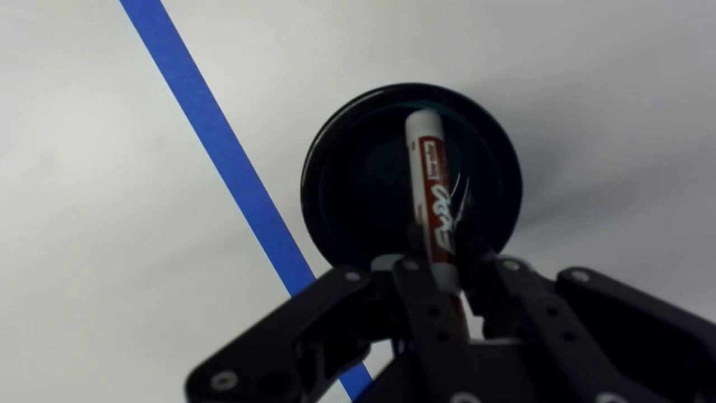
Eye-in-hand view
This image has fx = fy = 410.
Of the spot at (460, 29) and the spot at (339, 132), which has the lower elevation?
spot at (460, 29)
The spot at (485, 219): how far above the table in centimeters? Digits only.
8.3
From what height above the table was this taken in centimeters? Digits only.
27.5
